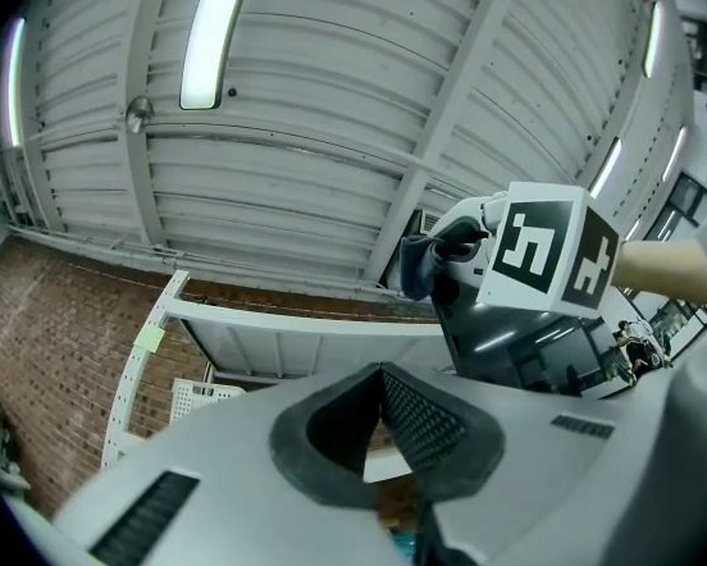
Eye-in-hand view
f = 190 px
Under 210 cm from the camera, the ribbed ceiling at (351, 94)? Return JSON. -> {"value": true}
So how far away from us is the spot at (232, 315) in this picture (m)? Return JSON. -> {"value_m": 0.569}
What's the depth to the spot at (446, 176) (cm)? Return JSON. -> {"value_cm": 103.1}
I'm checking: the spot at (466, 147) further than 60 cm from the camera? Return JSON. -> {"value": true}
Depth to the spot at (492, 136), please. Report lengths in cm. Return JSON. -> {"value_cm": 99.9}
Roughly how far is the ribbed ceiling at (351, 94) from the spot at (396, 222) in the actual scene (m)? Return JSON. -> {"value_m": 0.893}
